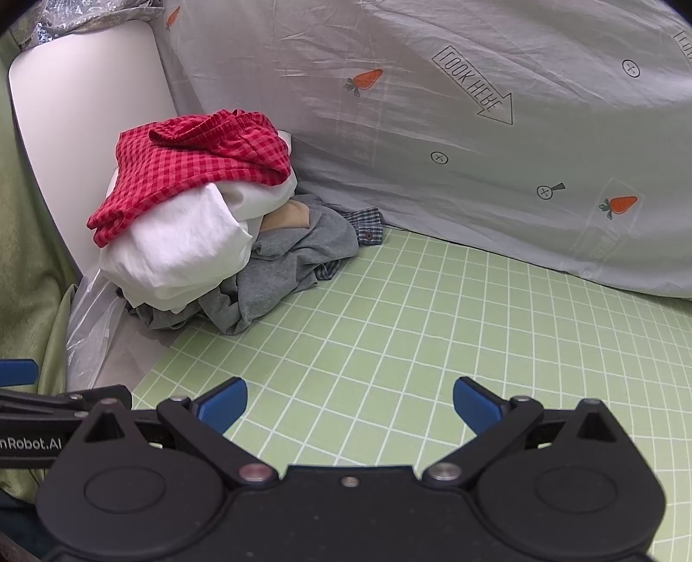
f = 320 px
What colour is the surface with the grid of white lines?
The surface with the grid of white lines is light green.

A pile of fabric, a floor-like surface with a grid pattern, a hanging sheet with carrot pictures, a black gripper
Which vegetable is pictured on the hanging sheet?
Carrot

Less than 200 millimeters from the camera: is that where the grey garment seen at 294,264 is? Answer yes or no.
No

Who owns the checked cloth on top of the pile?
I can't tell from the photo who owns the checked cloth.

